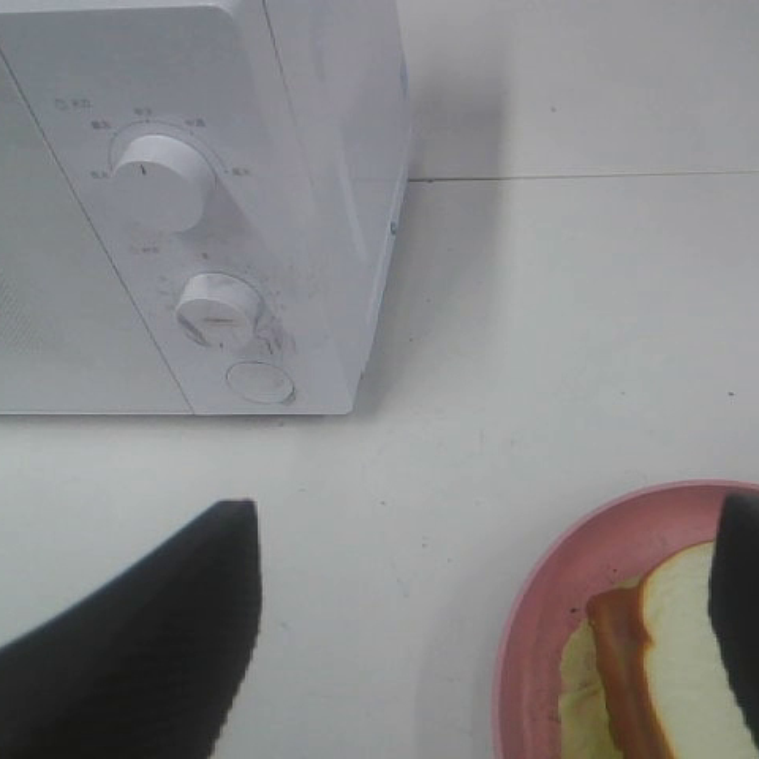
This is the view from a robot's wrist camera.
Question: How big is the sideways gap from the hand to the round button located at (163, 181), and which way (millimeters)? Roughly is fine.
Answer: About 122 millimeters left, I think.

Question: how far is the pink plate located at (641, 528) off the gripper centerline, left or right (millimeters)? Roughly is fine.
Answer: My estimate is 80 millimeters right.

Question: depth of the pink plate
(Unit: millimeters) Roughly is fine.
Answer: The camera is 384 millimeters from the pink plate.

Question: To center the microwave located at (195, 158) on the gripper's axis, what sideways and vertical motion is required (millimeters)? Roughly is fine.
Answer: 112 millimeters left and 30 millimeters up, roughly.

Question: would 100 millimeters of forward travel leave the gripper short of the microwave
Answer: yes

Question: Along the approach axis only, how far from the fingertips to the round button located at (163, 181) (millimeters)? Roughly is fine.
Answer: Approx. 217 millimeters.

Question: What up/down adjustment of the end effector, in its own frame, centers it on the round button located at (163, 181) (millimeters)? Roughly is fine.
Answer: Move 22 millimeters up.

